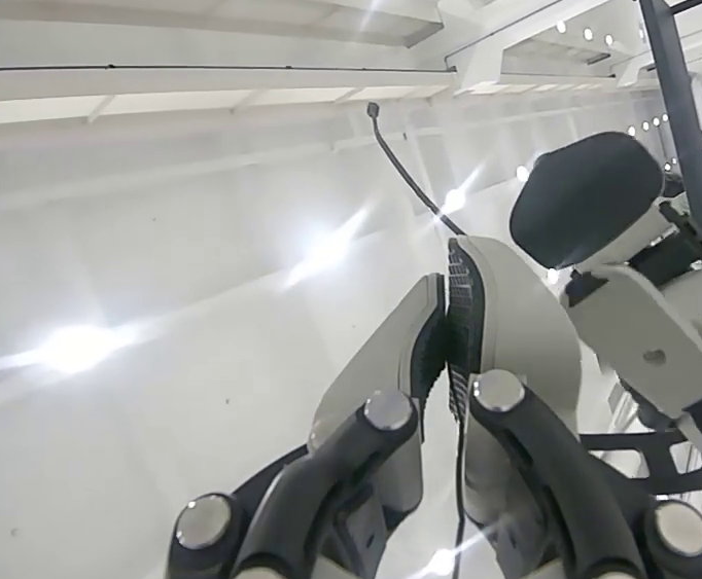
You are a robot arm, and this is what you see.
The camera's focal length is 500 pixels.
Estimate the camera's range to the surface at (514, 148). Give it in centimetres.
Its depth is about 549.8 cm.

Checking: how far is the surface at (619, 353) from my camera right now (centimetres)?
About 14.6 cm from the camera.

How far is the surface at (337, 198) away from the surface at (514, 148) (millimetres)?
It's about 2495 mm.

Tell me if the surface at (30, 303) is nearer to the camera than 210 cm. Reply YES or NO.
NO

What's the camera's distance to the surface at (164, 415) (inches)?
The surface at (164, 415) sits about 145.4 in away.

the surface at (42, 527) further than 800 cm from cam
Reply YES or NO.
NO

